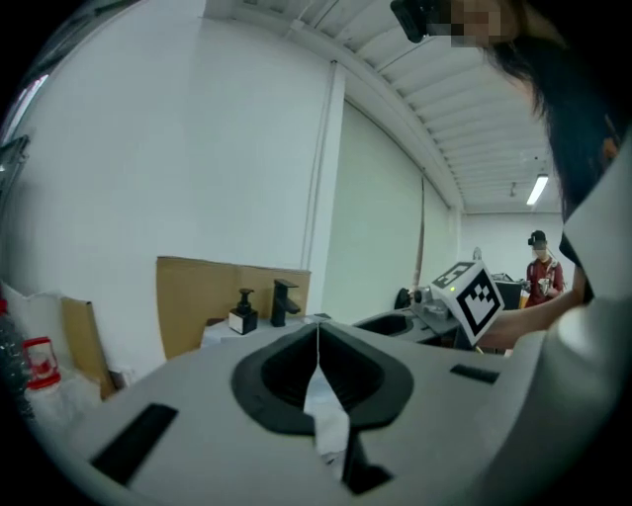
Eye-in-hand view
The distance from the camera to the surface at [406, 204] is 1.56 m.
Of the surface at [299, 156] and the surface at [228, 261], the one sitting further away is the surface at [299, 156].
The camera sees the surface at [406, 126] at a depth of 1.21 m.
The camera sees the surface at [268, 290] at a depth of 0.57 m.
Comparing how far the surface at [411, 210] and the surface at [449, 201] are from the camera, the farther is the surface at [449, 201].
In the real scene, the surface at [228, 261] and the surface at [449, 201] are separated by 3.93 m, point to point.
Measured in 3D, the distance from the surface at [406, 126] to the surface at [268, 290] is 2.09 m.
